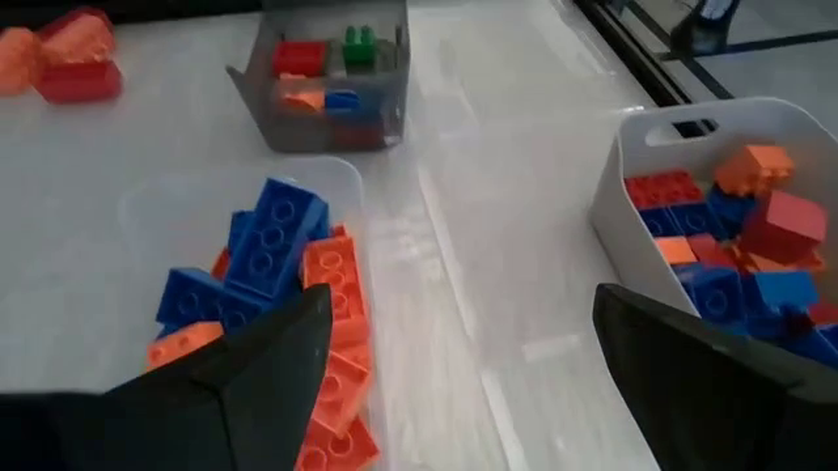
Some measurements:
* **remaining stroke from fingertips to the red block near (783, 233) (inches):** 5.8
* **tool tip to the blue block near (290, 209) (inches):** 6.8
* **the orange block near (178, 344) sideways correction (inches):** 5.2 to the left
* **in-hand camera vertical offset from the gripper axis to the orange block near (178, 344) (inches):** 2.7 down
